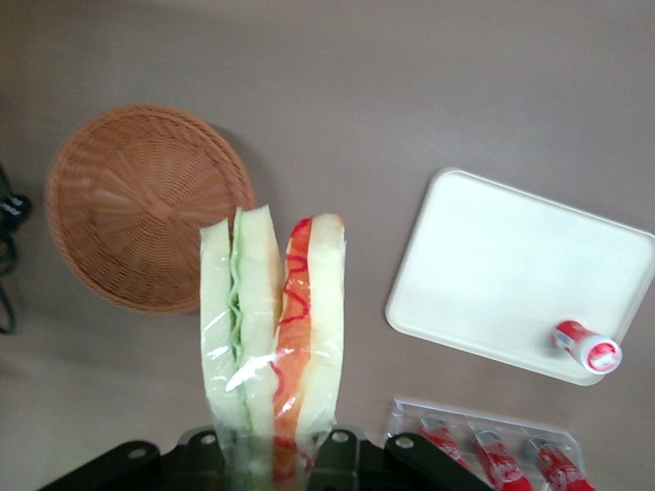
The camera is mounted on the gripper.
A string stretched from the empty basket at column 146, row 205 to the sandwich at column 273, row 325 would measure 523 mm.
A string stretched from the tray at column 512, row 274 to the point at column 329, row 157 would measure 337 mm.
A string stretched from the point at column 470, row 41 to the point at column 551, row 221 would measure 291 mm.
A string stretched from the point at column 537, row 351 to the point at column 406, row 207 would measure 322 mm.
A string stretched from the point at column 555, row 96 to the point at column 212, row 371 would measure 630 mm.
From where the picture was taken, the empty basket at column 146, row 205 is about 583 mm away.
